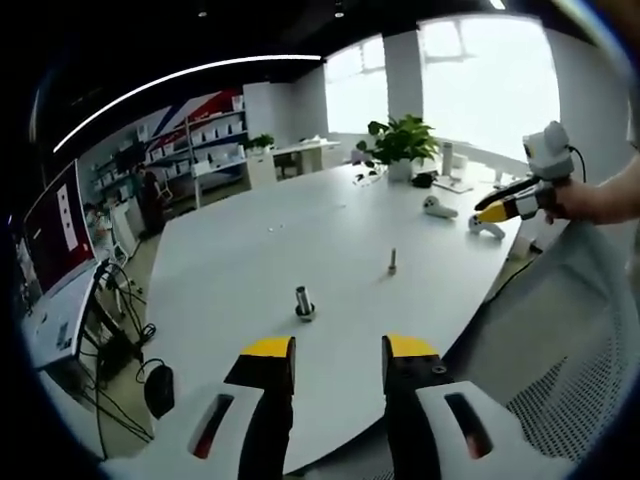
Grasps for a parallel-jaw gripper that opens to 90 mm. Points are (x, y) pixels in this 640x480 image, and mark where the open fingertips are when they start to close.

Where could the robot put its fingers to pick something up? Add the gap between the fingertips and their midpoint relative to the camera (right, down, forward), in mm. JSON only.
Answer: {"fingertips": [[291, 304], [317, 301]], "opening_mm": 45, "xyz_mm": [-53, 100, 344]}

